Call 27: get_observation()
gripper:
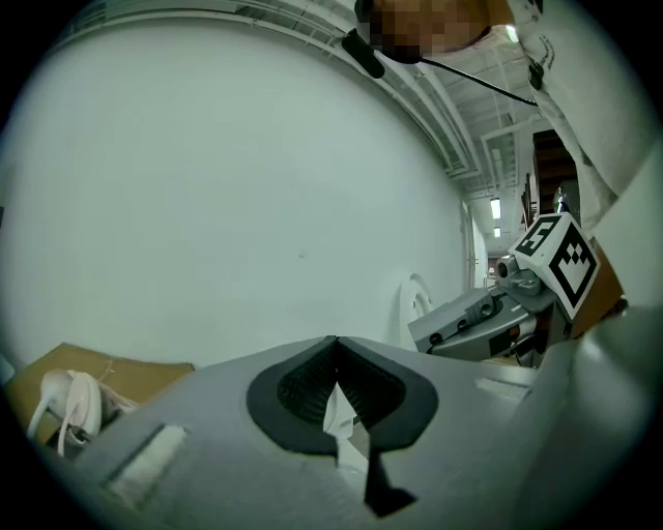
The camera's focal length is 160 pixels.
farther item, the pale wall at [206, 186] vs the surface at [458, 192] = The surface at [458, 192]
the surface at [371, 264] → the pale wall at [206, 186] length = 76.8 centimetres
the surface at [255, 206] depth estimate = 48.8 centimetres
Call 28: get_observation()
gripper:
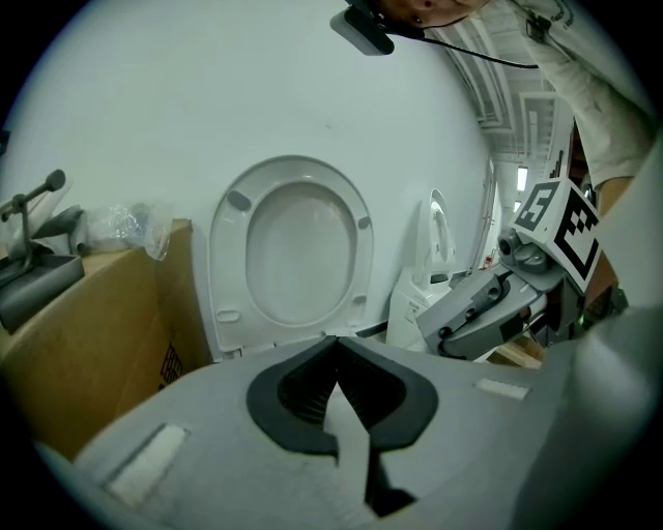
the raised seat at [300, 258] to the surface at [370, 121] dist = 66.7 centimetres
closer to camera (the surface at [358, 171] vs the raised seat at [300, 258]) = The raised seat at [300, 258]
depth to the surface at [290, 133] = 40.8 centimetres
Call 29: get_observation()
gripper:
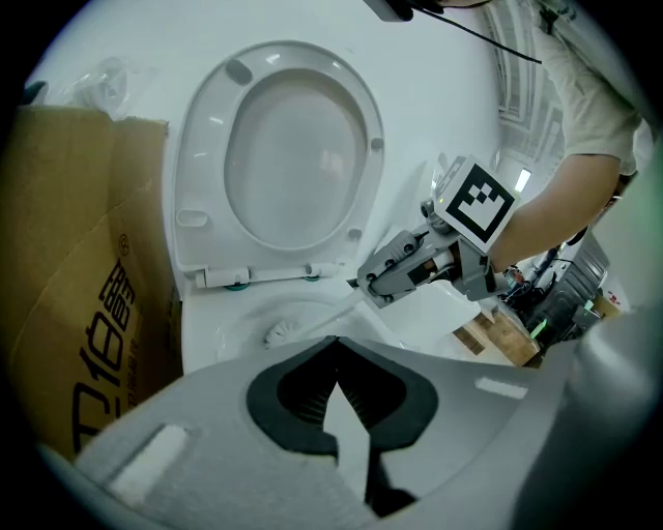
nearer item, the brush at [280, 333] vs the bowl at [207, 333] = The bowl
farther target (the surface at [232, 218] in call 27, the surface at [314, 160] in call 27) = The surface at [314, 160] in call 27
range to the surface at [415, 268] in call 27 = 106.0 centimetres
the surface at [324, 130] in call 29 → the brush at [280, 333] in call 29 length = 41.3 centimetres
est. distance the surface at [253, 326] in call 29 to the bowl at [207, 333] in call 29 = 12.3 centimetres
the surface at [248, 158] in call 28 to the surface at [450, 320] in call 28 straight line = 56.8 centimetres
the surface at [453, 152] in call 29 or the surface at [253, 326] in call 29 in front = The surface at [253, 326] in call 29
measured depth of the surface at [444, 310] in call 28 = 13.7 centimetres
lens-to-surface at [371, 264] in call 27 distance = 79.1 centimetres
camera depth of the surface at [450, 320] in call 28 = 11.9 centimetres
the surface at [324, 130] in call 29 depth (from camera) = 21.6 centimetres
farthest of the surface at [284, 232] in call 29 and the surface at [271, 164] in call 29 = The surface at [284, 232] in call 29
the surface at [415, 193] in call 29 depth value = 67.2 centimetres
